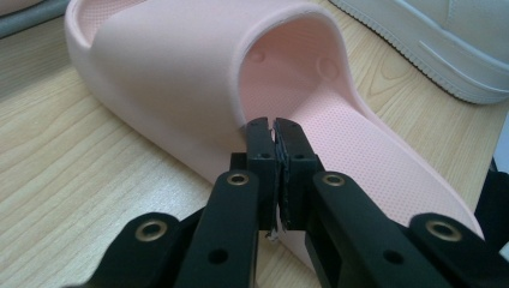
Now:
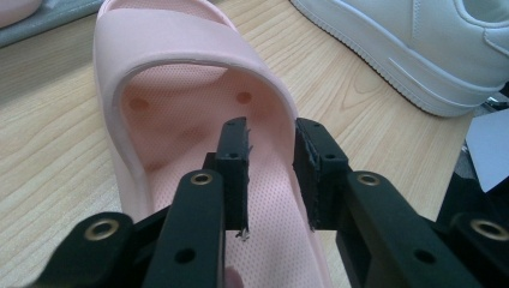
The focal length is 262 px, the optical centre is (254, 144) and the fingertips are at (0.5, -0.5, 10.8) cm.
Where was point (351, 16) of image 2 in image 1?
out of view
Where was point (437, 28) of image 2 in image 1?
[478, 4]
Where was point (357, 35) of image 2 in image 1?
[384, 17]
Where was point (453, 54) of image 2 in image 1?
[495, 33]
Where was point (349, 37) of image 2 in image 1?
[376, 20]
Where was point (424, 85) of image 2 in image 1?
[458, 70]
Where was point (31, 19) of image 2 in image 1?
[37, 7]
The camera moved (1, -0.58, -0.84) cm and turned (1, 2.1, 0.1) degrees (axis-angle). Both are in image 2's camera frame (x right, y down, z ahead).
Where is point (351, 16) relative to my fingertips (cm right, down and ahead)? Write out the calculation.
Match in image 1: out of view, so can't triangulate
Estimated depth ≈ 23.7 cm
Right of the camera = (x − centre x) × depth ÷ focal length = (351 − 254) × 23.7 ÷ 262 = 8.8 cm
Down from the camera = (y − centre y) × depth ÷ focal length = (16 − 144) × 23.7 ÷ 262 = -11.6 cm
Offset = (right, down, depth) − fingertips = (8.8, -11.6, 23.7) − (0.5, -0.5, 10.8) = (8.3, -11.1, 12.9) cm
Between the fingers? no
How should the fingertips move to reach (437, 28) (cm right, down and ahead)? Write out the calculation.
Match in image 1: (478, 4)
Lens distortion: small
With the camera's turn undone = (478, 4) rotated by (-1, -2.1, -0.1) degrees = (460, 13)
Shift in x = 460 − 437 = 23 px
Pixels from centre = 460 − 254 = 206 px
Depth = (focal length × move right − pixels from centre × move ahead) ÷ shift = (262 × 1 − 206 × (-0.84)) ÷ 23 = (262 − (-173.04)) ÷ 23 = 435.04 ÷ 23 = 18.9 cm
Right of the camera ≈ 13.4 cm
Down from the camera ≈ -8.5 cm
Offset = (right, down, depth) − fingertips = (13.4, -8.5, 18.9) − (0.5, -0.5, 10.8) = (12.9, -8.0, 8.1) cm
Between the fingers? no
